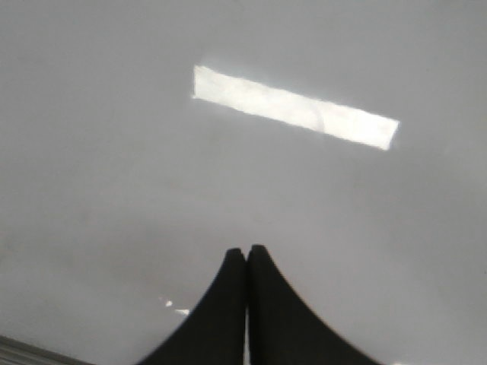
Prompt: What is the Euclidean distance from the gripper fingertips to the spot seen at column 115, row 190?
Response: 11.1 centimeters

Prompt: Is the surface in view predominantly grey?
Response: Yes, it is.

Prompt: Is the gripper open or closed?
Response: The gripper appears to be closed.

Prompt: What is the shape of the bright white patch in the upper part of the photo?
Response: A long, narrow rectangle

